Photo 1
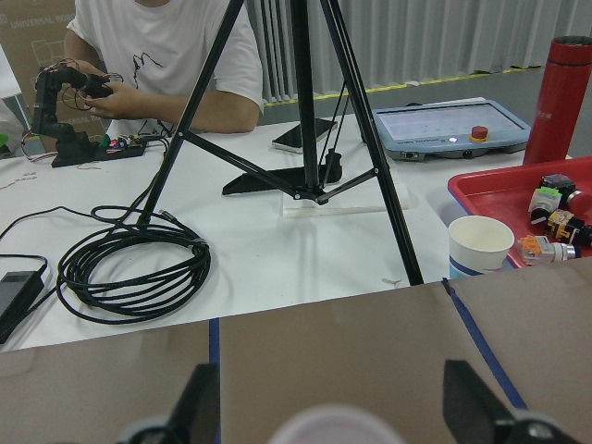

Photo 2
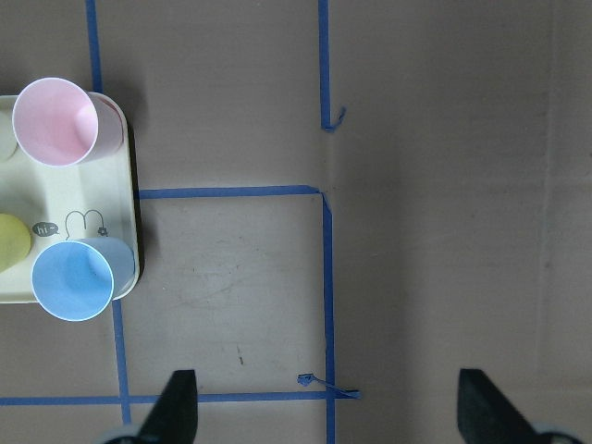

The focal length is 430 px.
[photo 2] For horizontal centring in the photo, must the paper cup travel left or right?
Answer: right
